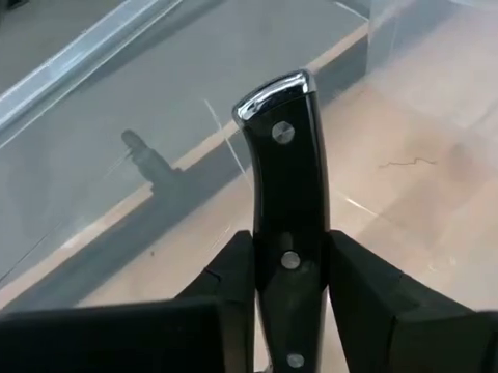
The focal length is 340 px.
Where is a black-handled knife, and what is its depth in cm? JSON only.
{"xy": [276, 113], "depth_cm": 9.2}
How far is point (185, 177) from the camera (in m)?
0.27
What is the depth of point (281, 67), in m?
0.32
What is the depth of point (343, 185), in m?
0.25
